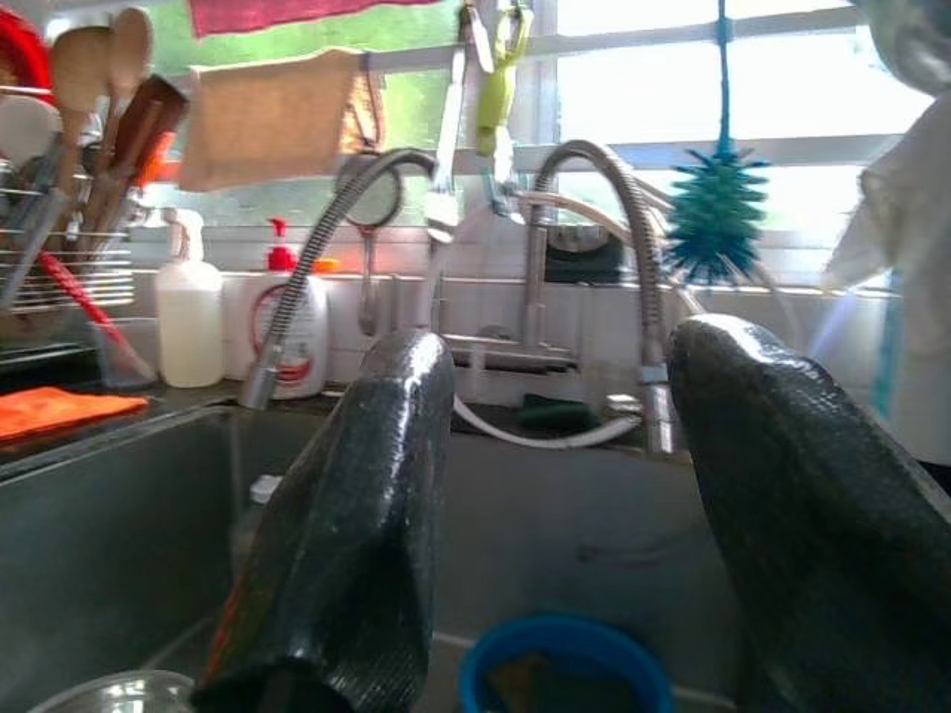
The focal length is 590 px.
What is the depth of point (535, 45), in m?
0.563
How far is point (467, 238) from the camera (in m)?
0.577
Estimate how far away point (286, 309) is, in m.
0.444
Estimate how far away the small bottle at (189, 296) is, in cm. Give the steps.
Physical size ≈ 6.7 cm
Endpoints: (157, 298), (220, 296)
Size in the image = √((220 - 157)² + (298 - 296)²) = 63 px
Depth = focal length · physical size / size in the image = 590 · 6.7 / 63 = 62.7 cm
